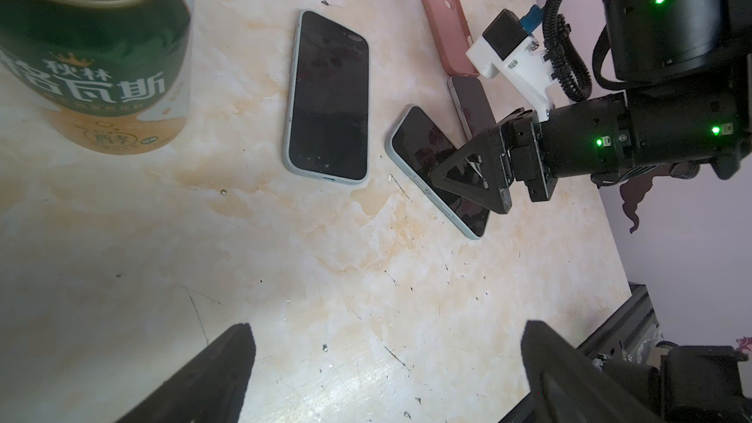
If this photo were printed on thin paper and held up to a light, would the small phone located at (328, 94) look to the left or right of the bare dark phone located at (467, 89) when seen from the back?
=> right
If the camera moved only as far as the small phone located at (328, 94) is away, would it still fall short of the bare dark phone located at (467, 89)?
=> yes
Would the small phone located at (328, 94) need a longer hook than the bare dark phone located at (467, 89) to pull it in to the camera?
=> no
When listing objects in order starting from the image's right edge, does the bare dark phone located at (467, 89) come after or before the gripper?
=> before
